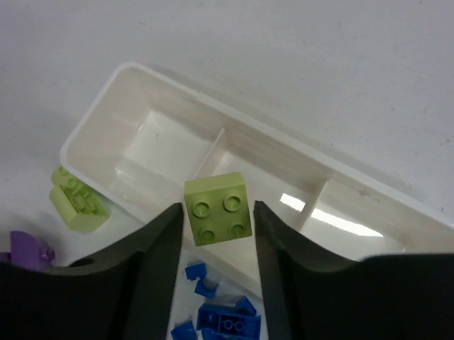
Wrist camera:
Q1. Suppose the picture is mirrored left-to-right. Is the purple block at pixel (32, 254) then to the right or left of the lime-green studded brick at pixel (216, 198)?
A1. Right.

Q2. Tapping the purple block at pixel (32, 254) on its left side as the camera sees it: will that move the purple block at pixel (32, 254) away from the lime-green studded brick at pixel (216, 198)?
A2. No.

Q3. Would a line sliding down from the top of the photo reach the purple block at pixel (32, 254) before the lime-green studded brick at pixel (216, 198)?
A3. No.

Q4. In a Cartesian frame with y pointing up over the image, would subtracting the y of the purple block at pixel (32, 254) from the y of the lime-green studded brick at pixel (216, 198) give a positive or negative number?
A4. Positive.

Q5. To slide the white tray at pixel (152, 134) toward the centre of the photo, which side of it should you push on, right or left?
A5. Left.

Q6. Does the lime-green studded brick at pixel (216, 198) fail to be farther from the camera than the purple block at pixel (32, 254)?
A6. Yes.

